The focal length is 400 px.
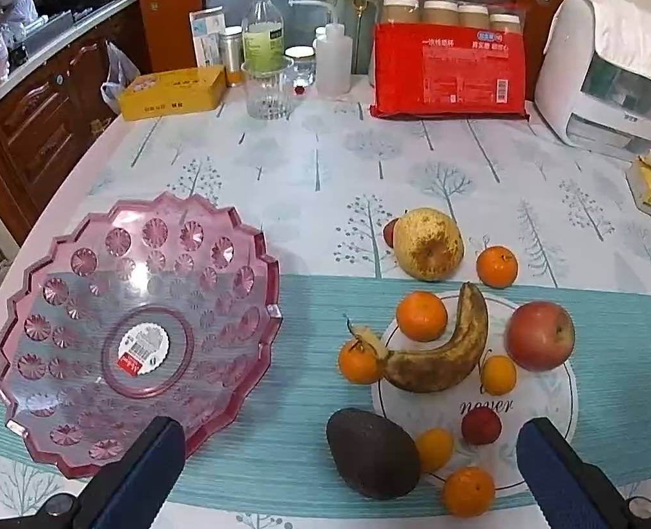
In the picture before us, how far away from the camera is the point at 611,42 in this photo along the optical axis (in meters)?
0.415

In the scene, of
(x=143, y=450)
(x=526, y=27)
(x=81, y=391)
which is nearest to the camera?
(x=143, y=450)

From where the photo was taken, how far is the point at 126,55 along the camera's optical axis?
5.446 ft

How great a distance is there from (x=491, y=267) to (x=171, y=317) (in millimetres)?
321

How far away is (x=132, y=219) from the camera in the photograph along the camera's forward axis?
37.6 centimetres

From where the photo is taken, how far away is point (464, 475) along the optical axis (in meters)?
0.247

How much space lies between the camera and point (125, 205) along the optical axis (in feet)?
1.222

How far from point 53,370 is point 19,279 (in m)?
0.193

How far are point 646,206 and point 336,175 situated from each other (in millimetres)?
507

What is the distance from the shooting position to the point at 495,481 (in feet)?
0.874

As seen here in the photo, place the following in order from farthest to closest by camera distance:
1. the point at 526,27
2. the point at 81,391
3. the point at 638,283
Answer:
the point at 526,27 > the point at 638,283 > the point at 81,391

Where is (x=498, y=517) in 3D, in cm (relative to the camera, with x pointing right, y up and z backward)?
(13.7, -19.8, -24.7)

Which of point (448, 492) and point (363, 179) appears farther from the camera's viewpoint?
point (363, 179)

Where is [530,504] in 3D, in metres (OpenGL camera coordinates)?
(0.169, -0.194, -0.251)

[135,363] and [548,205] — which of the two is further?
[548,205]

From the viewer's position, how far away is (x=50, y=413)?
0.256m

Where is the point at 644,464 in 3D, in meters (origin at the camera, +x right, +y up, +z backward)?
(0.314, -0.187, -0.258)

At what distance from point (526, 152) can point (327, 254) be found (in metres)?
0.396

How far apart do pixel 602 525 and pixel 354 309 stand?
0.323m

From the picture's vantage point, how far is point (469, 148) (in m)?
0.565

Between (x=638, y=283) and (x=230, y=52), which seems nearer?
(x=638, y=283)

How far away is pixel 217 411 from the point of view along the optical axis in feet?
0.796

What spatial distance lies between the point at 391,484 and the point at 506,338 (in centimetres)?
19.4
